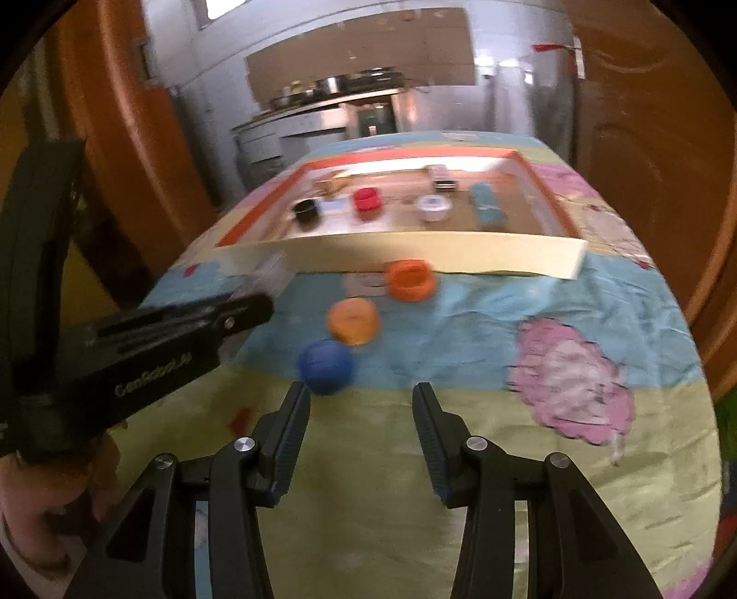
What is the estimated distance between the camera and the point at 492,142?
439mm

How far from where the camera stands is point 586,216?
21.6cm

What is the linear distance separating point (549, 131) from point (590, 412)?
1698 millimetres

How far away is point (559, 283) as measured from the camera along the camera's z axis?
0.537ft

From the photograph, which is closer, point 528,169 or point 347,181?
point 528,169

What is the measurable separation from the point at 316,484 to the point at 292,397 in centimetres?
4.6

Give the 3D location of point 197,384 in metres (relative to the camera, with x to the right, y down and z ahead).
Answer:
(-0.113, 0.047, 0.166)

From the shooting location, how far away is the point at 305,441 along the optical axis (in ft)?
0.420

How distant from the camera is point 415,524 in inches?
3.60

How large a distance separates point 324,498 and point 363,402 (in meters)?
0.052

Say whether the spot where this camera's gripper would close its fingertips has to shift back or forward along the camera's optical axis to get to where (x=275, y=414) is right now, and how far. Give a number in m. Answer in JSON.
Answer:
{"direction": "back", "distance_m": 0.036}

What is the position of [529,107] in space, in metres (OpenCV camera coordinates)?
(0.812, -1.016, 0.932)

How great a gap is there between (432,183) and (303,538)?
0.332m

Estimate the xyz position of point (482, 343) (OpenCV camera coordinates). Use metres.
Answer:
(0.065, 0.015, 0.146)

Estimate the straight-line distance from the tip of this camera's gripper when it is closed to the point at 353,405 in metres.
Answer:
0.014

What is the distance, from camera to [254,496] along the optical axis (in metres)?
0.061

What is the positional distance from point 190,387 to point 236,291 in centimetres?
7.6

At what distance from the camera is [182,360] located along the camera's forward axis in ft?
0.279

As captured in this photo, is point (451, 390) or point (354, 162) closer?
point (451, 390)

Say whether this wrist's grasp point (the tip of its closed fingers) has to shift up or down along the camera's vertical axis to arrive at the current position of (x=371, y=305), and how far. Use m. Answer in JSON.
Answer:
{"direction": "up", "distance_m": 0.042}

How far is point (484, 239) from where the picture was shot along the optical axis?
164 mm

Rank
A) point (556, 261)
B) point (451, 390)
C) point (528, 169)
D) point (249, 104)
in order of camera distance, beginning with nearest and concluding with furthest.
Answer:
1. point (451, 390)
2. point (556, 261)
3. point (528, 169)
4. point (249, 104)

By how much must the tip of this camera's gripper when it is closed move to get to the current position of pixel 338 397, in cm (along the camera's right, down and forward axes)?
(-1.4, 0.6, 1.3)

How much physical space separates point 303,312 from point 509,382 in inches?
5.40

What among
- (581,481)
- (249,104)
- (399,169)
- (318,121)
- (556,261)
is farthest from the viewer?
(249,104)

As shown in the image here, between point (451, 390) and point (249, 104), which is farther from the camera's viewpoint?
point (249, 104)

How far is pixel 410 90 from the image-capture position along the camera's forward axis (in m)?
1.517
